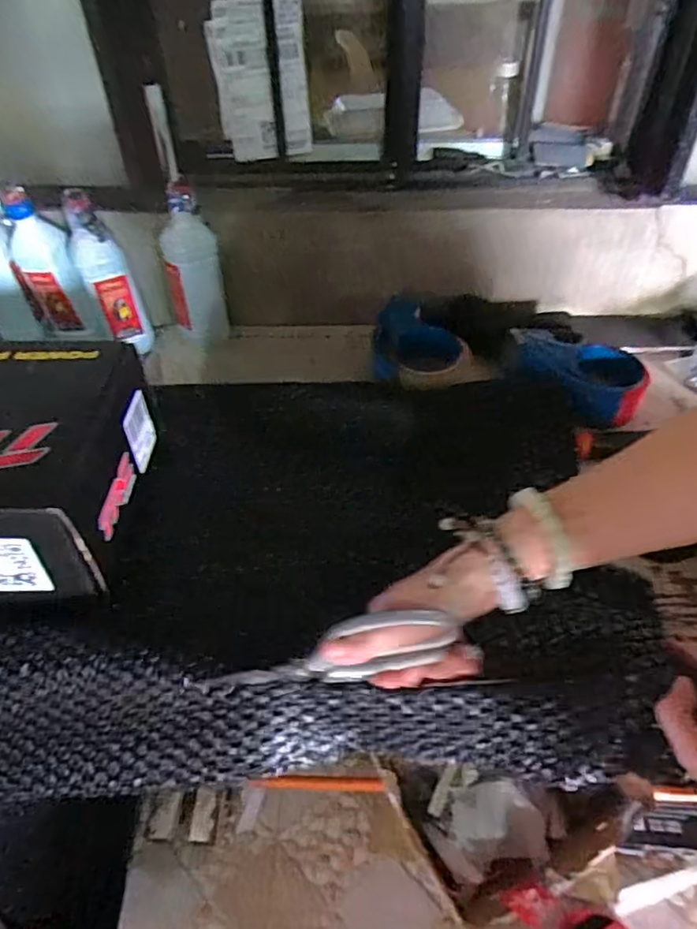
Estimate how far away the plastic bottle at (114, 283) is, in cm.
73.0
